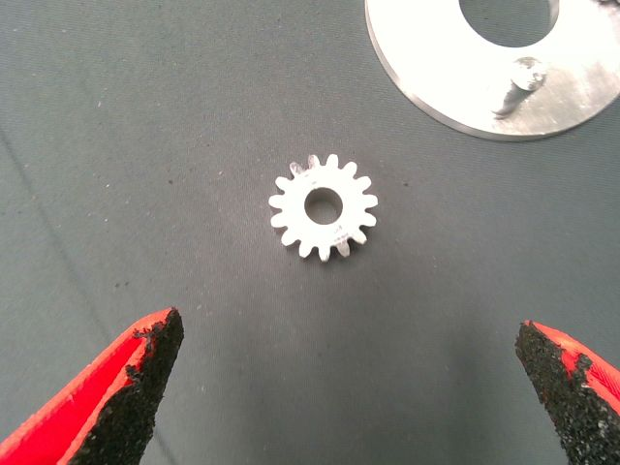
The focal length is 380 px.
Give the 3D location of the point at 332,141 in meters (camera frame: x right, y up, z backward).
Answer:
(0.007, 0.043, -0.174)

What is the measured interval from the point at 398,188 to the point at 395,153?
0.65 inches

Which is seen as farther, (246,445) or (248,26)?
(248,26)

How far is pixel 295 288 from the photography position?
0.165 metres

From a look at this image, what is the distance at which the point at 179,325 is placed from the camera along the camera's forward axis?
96 mm

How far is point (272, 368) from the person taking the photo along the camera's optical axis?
0.161 m

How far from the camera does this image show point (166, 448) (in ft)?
0.512

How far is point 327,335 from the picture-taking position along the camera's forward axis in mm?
164

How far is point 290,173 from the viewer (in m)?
0.171

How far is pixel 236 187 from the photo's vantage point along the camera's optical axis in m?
0.169

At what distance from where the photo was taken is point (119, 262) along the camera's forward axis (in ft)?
0.536

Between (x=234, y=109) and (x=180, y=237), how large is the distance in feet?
0.209

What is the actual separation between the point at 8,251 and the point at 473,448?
8.61 inches

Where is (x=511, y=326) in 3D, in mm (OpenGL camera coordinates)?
(87, -41, -168)

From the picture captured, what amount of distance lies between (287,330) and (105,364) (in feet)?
0.317

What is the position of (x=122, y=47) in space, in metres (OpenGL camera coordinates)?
(-0.091, 0.088, -0.175)

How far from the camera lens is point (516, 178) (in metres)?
0.175

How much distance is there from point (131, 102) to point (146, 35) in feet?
0.111

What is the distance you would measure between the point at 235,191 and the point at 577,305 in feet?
0.538
